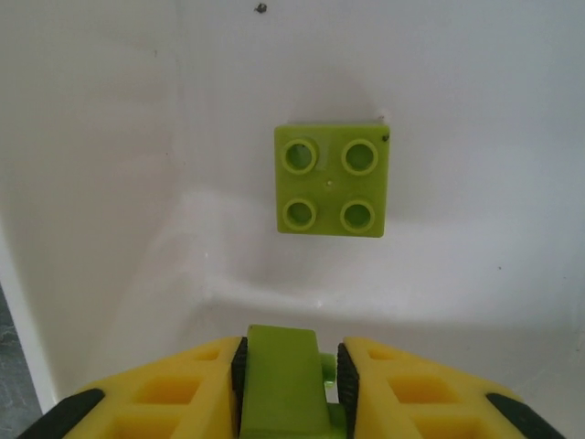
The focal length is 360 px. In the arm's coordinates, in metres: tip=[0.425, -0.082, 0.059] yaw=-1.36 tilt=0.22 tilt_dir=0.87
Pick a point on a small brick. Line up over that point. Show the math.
Small brick: at (281, 389)
Spot straight below the gripper: (292, 353)
Error right in the picture ≈ -0.002 m
Error up in the picture ≈ -0.003 m
Picture right, in the arm's axes = (cos(yaw), sin(yaw)) = (cos(-1.36), sin(-1.36)) = (0.209, -0.978)
Picture up, in the arm's axes = (-sin(yaw), cos(yaw)) = (0.978, 0.209)
Move = error right * picture right + error up * picture up = -0.002 * (0.209, -0.978) + (-0.003) * (0.978, 0.209) = (-0.003, 0.001) m
Goal = tip + move = (0.425, -0.082) + (-0.003, 0.001) = (0.422, -0.081) m
Distance to move = sqrt((-0.003)^2 + 0.001^2) = 0.003 m
Lined up before moving (within 0.02 m)? 0.003 < 0.02, so yes
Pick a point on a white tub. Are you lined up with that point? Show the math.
White tub: at (92, 137)
Spot straight below the gripper: (292, 353)
Error right in the picture ≈ -0.051 m
Error up in the picture ≈ 0.055 m
Picture right, in the arm's axes = (cos(yaw), sin(yaw)) = (cos(-1.36), sin(-1.36)) = (0.209, -0.978)
Picture up, in the arm's axes = (-sin(yaw), cos(yaw)) = (0.978, 0.209)
Move = error right * picture right + error up * picture up = -0.051 * (0.209, -0.978) + 0.055 * (0.978, 0.209) = (0.043, 0.061) m
Goal = tip + move = (0.425, -0.082) + (0.043, 0.061) = (0.468, -0.021) m
Distance to move = sqrt(0.043^2 + 0.061^2) = 0.075 m
Lined up (within 0.02 m)? 0.075 >= 0.02, so no
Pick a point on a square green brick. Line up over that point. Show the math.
Square green brick: at (331, 179)
Spot straight below the gripper: (292, 353)
Error right in the picture ≈ 0.008 m
Error up in the picture ≈ 0.042 m
Picture right, in the arm's axes = (cos(yaw), sin(yaw)) = (cos(-1.36), sin(-1.36)) = (0.209, -0.978)
Picture up, in the arm's axes = (-sin(yaw), cos(yaw)) = (0.978, 0.209)
Move = error right * picture right + error up * picture up = 0.008 * (0.209, -0.978) + 0.042 * (0.978, 0.209) = (0.043, 0.001) m
Goal = tip + move = (0.425, -0.082) + (0.043, 0.001) = (0.468, -0.081) m
Distance to move = sqrt(0.043^2 + 0.001^2) = 0.043 m
Lined up before moving (within 0.02 m)? 0.043 >= 0.02, so no
